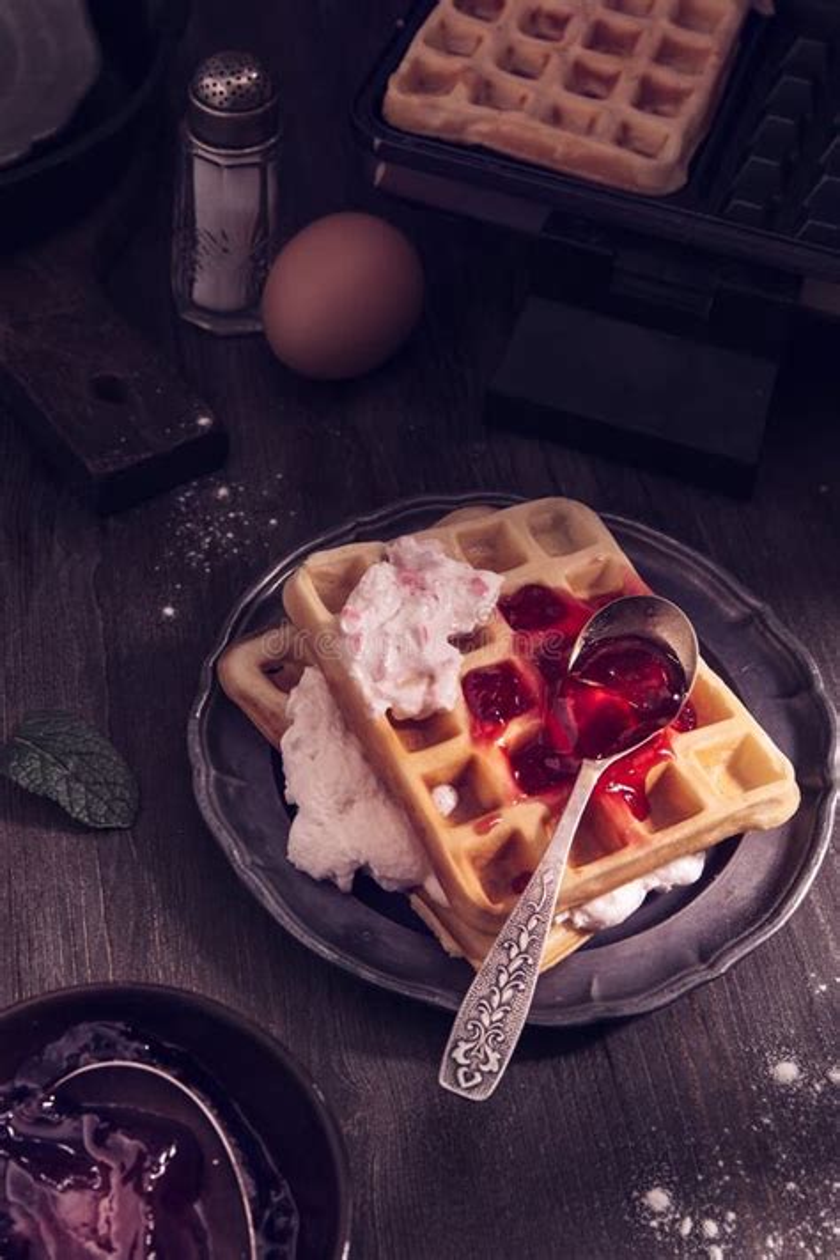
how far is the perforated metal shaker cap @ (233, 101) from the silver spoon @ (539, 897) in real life 11.0 in
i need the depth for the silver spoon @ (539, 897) 25.4 in
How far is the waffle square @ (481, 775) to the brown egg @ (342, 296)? 7.1 in
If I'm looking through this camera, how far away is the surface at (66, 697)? 28.9 in
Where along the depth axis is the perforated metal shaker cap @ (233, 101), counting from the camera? 30.5 in
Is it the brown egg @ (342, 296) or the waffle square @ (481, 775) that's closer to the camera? the waffle square
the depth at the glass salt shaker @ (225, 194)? 31.5 in
